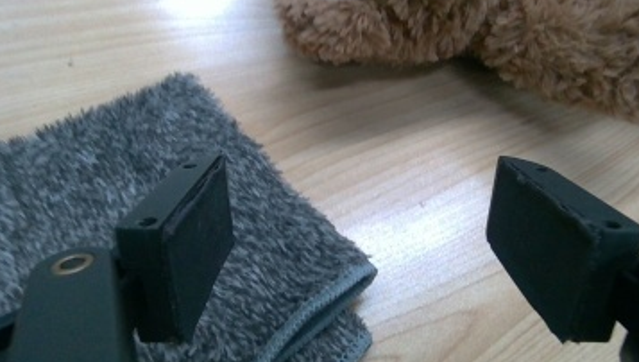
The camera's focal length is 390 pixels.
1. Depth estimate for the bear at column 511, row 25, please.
21.9 cm
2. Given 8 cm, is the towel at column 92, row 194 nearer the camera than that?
Nope
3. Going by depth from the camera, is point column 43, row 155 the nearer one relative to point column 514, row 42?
Yep
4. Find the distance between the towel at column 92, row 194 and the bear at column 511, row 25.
23.1 cm
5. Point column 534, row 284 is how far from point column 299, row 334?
8.0 cm
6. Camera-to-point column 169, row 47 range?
23.6 cm
